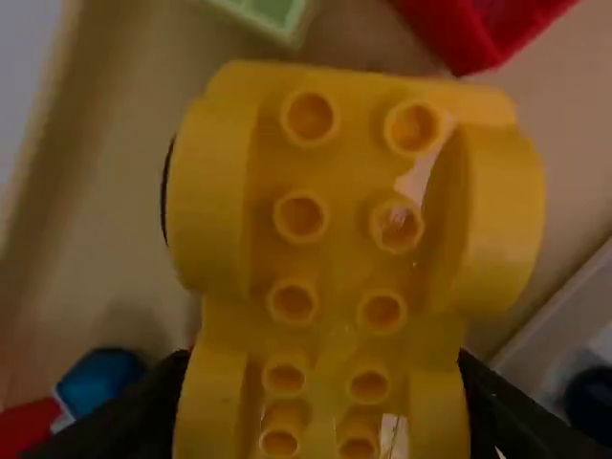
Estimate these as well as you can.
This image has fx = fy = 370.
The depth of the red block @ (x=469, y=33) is 6 cm.
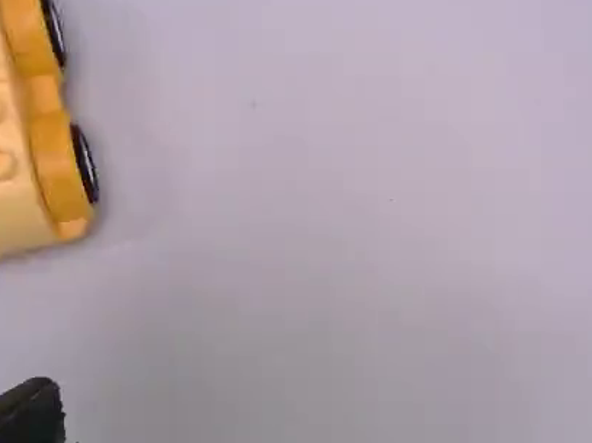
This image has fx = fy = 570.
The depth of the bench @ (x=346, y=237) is 23 cm.
